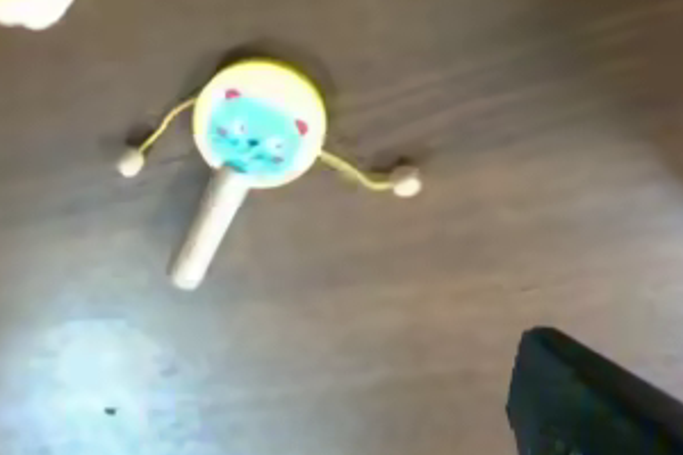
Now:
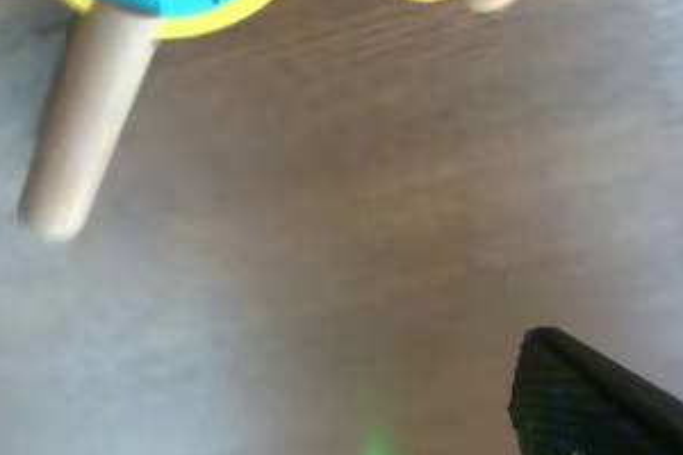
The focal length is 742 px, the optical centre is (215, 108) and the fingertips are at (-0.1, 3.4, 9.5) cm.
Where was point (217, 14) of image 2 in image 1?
[275, 178]
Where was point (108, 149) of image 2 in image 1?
[217, 240]
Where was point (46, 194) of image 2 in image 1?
[181, 262]
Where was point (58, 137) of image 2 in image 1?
[193, 231]
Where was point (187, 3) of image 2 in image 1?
[262, 171]
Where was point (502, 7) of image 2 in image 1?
[415, 197]
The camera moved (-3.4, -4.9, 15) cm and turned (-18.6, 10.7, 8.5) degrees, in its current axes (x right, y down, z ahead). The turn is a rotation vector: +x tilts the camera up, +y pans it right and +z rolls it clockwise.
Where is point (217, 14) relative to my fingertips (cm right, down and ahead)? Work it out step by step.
In image 1: (275, 178)
Lens distortion: small
Without the rotation = (275, 178) rotated by (18.6, -10.7, -8.5) degrees = (127, -66)
Parallax in x = 127 - 217 = -90 px
Pixels from centre = 127 - 215 = -88 px
Depth = (focal length * move right - pixels from centre * move ahead) / parallax = (742 * (-3.4) - (-88) * 15) / (-90) = (-2522.8 - (-1320)) / (-90) = -1202.8 / (-90) = 13.4 cm
Right of the camera = (x - centre x) * depth / focal length = (217 - 215) * 13.4 / 742 = 0.0 cm
Down from the camera = (y - centre y) * depth / focal length = (14 - 108) * 13.4 / 742 = -1.7 cm
From the fingertips = (right, down, depth) - fingertips = (0.0, -1.7, 13.4) - (-0.1, 3.4, 9.5) = (0.1, -5.1, 3.9) cm
Between the fingers? no
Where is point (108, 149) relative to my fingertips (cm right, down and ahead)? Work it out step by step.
In image 1: (217, 240)
Lens distortion: small
Without the rotation = (217, 240) rotated by (18.6, -10.7, -8.5) degrees = (78, 6)
Parallax in y = 6 - 149 = -143 px
Pixels from centre = 6 - 108 = -102 px
Depth = (focal length * move down - pixels from centre * move ahead) / parallax = (742 * (-4.9) - (-102) * 15) / (-143) = (-3635.8 - (-1530)) / (-143) = -2105.8 / (-143) = 14.7 cm
Right of the camera = (x - centre x) * depth / focal length = (108 - 215) * 14.7 / 742 = -2.1 cm
Down from the camera = (y - centre y) * depth / focal length = (149 - 108) * 14.7 / 742 = 0.8 cm
From the fingertips = (right, down, depth) - fingertips = (-2.1, 0.8, 14.7) - (-0.1, 3.4, 9.5) = (-2.0, -2.6, 5.2) cm
Between the fingers? no
